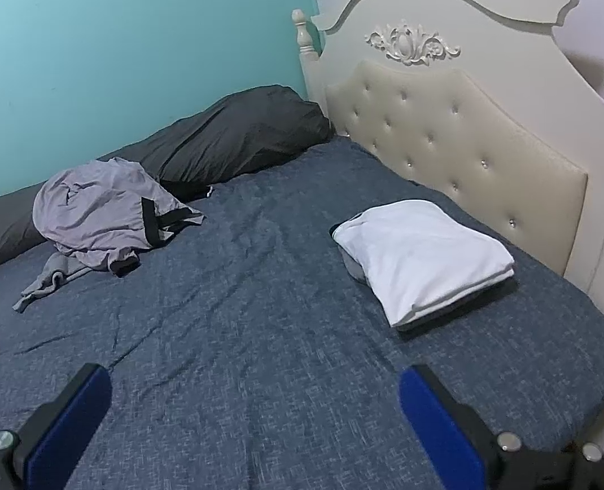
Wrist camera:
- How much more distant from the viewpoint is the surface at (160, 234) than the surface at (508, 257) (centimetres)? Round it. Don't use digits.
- forty-two centimetres
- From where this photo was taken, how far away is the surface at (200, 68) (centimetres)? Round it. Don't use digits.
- one hundred fifteen centimetres
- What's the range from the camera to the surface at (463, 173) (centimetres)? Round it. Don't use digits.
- seventy-two centimetres
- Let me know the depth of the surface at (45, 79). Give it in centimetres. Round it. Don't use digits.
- ninety-five centimetres
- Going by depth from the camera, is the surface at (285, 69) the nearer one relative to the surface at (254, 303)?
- no
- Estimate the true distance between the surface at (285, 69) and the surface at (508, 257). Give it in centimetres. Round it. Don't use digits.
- one hundred twelve centimetres
